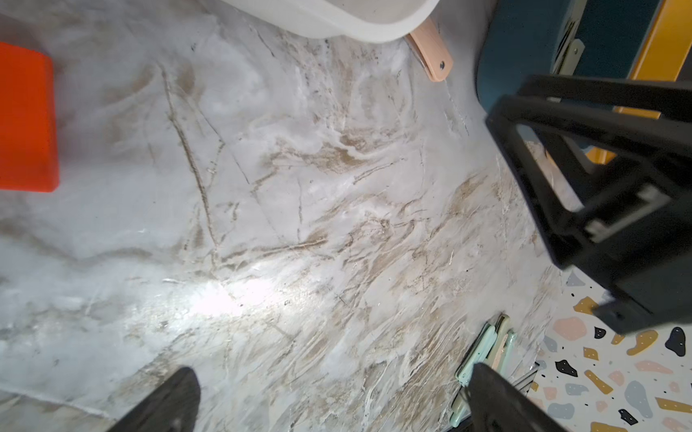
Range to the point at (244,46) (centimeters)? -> The point at (244,46) sits about 14.5 centimeters away.
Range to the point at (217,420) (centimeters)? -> The point at (217,420) sits about 19.9 centimeters away.
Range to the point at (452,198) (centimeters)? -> The point at (452,198) sits about 29.1 centimeters away.
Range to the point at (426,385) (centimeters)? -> The point at (426,385) sits about 38.1 centimeters away.
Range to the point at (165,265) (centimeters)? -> The point at (165,265) sits about 15.0 centimeters away.
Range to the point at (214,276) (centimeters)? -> The point at (214,276) sits about 16.8 centimeters away.
